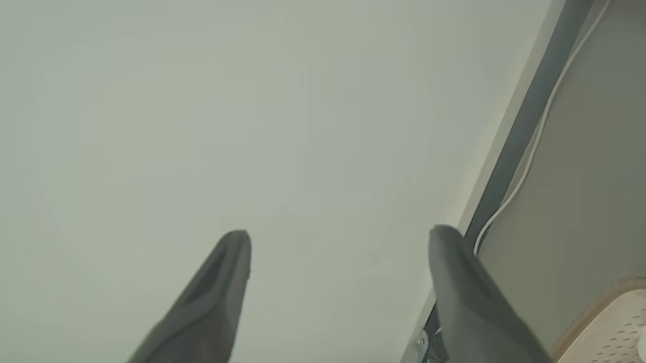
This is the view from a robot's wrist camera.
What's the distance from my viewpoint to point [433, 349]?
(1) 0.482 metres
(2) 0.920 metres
2
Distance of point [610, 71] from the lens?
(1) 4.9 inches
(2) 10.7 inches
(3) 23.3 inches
3
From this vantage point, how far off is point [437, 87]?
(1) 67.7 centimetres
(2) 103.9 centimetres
1
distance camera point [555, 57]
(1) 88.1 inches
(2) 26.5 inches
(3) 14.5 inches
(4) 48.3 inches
2
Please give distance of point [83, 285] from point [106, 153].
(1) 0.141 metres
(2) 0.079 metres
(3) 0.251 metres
3
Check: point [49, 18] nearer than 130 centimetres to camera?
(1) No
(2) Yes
2
